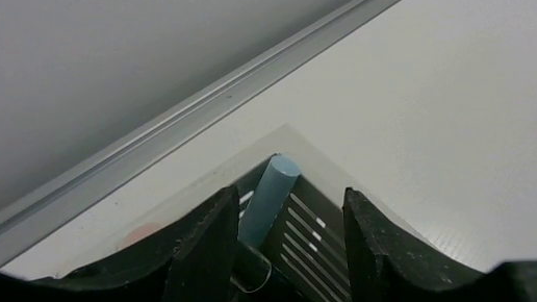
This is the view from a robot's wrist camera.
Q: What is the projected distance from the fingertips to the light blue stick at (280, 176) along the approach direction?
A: approx. 1.4 cm
